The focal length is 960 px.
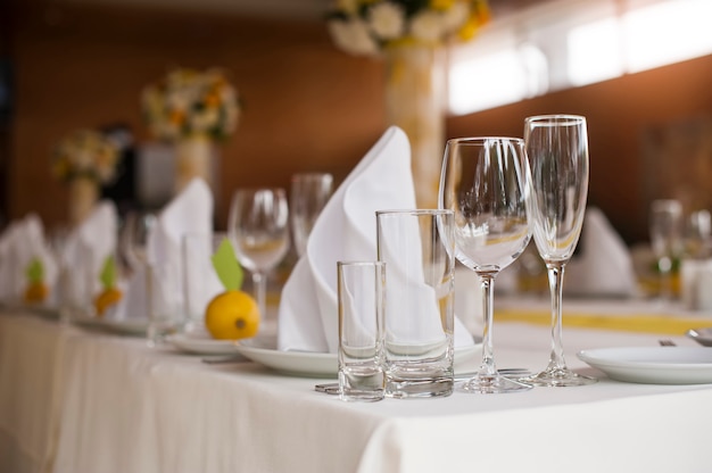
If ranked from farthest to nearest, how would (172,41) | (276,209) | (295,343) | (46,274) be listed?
(172,41) > (46,274) > (276,209) > (295,343)

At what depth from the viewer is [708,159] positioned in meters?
7.21

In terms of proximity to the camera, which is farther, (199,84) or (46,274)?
(199,84)

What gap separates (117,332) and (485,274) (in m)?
1.08

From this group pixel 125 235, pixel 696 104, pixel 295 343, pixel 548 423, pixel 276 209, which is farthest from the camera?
pixel 696 104

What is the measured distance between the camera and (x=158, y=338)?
170cm

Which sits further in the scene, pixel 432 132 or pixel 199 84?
pixel 199 84

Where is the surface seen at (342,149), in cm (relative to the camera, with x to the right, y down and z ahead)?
(-17, -113, 1242)

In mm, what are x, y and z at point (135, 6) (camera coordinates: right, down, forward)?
(-2349, -2458, 10242)

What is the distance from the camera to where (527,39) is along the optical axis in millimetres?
9383

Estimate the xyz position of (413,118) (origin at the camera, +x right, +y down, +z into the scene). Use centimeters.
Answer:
(20, -40, 328)

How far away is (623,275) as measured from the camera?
10.9 feet

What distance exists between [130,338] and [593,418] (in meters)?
1.11

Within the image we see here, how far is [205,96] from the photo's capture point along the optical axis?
497 centimetres

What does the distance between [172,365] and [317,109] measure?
438 inches

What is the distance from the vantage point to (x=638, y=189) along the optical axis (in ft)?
26.1

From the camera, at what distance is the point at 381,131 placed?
42.3 ft

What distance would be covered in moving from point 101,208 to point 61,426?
1.46 metres

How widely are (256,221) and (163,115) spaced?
3.39 metres

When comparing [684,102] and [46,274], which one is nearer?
[46,274]

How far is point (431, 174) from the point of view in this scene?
328 cm

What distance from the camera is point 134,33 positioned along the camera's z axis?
1129cm

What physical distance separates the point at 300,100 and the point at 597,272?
928cm
